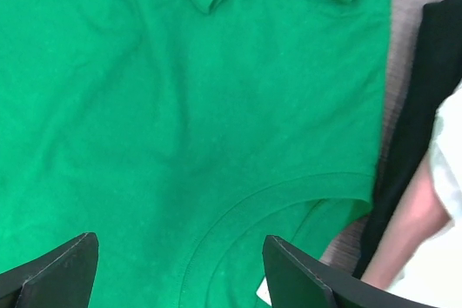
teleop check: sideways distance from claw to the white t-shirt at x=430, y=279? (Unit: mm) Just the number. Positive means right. 133
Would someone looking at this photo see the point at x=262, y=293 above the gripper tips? no
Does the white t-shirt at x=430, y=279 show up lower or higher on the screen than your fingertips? lower
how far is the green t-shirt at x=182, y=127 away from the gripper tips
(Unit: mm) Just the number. 125
